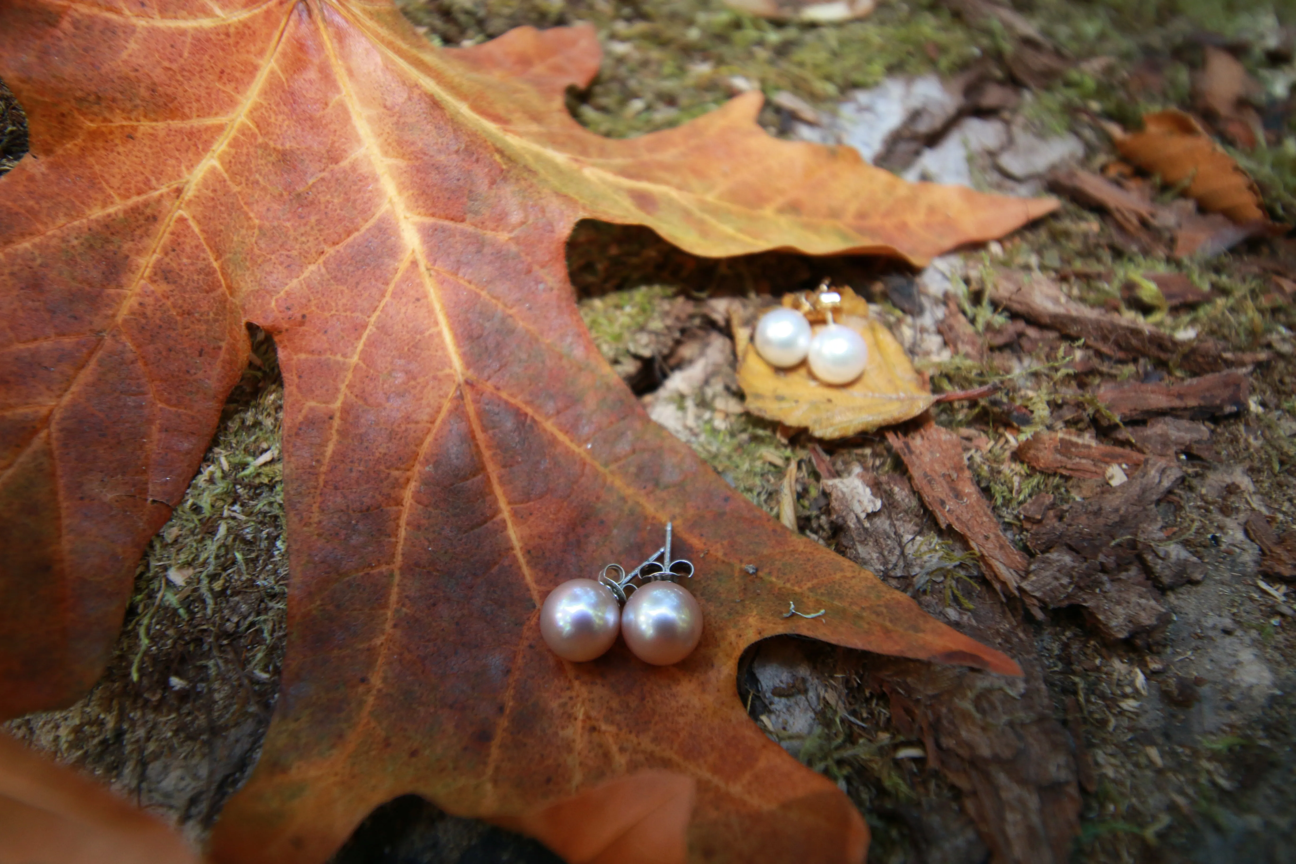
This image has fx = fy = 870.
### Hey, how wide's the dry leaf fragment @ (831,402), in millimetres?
My estimate is 18 millimetres.

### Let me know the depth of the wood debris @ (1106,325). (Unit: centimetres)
Somewhere near 11.0 centimetres.

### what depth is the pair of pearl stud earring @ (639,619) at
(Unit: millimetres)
It's roughly 81 millimetres from the lens.

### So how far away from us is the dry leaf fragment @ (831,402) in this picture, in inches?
Around 4.2 inches.

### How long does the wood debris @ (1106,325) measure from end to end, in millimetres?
Approximately 36 millimetres.

